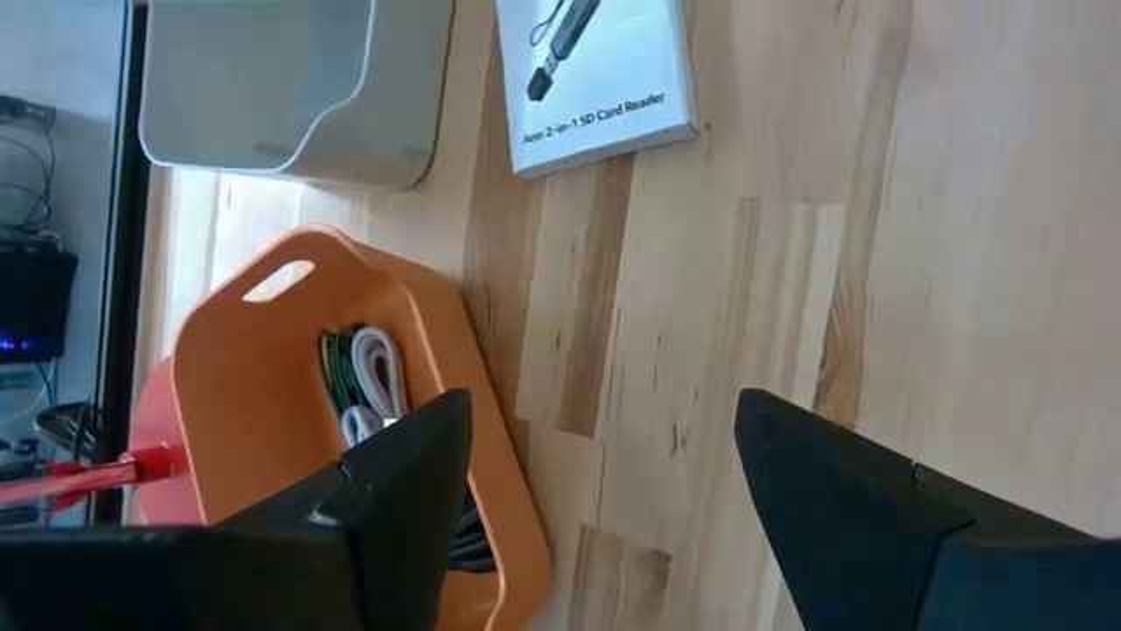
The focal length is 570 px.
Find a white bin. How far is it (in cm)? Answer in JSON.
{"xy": [293, 85], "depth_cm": 36.2}
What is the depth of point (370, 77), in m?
0.256
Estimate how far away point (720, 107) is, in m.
0.237
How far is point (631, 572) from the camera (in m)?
0.256
